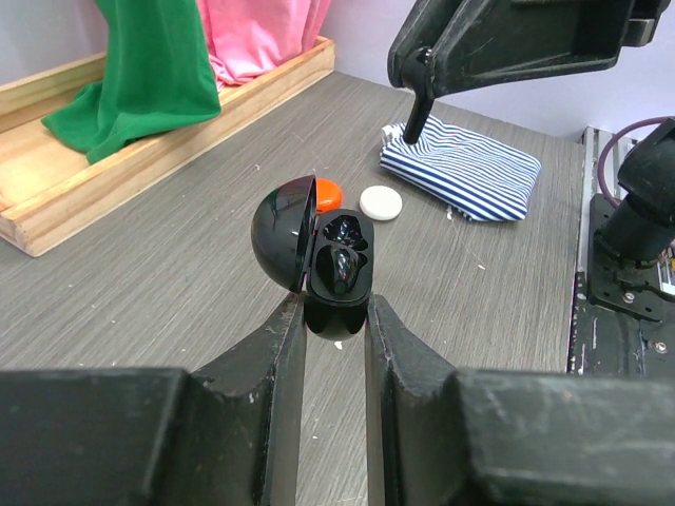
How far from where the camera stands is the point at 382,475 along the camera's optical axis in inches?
3.04

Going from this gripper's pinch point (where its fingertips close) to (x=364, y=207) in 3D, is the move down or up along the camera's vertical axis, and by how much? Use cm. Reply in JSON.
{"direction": "up", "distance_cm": 7.1}

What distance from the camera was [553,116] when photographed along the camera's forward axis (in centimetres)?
70.3

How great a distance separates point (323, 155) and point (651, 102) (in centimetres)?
52.2

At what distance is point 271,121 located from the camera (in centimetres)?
60.6

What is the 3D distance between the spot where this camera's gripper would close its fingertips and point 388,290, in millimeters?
264

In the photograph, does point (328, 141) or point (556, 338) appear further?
point (328, 141)

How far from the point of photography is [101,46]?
625 millimetres

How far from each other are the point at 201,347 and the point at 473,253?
11.64 inches

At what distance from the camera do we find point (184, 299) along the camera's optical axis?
377 millimetres

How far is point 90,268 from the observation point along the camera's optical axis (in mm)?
391

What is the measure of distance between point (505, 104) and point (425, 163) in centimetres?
31.2

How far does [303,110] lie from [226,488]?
0.64 meters

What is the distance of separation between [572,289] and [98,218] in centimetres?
50.7

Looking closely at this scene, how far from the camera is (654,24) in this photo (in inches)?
5.93

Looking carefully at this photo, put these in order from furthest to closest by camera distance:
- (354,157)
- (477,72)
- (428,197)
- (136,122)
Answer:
(354,157) → (428,197) → (136,122) → (477,72)

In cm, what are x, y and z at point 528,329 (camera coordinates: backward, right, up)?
(-39.1, 18.2, -7.1)

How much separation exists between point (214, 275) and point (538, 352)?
0.31 metres

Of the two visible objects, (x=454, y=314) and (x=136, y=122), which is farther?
(x=136, y=122)

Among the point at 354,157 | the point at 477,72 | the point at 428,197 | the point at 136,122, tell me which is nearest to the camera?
the point at 477,72

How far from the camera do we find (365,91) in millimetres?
708

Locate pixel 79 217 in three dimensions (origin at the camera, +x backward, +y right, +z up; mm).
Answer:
(-415, -261, 37)

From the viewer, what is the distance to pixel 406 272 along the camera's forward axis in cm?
42.7

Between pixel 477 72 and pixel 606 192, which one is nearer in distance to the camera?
pixel 477 72

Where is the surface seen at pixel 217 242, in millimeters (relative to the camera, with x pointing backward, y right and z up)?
(-430, -125, 12)

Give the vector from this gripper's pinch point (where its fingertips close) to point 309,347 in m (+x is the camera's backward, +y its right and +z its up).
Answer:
(-0.206, -0.022, -0.063)

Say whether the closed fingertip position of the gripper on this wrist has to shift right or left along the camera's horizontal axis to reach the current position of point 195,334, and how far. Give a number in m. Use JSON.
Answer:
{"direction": "left", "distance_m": 0.120}
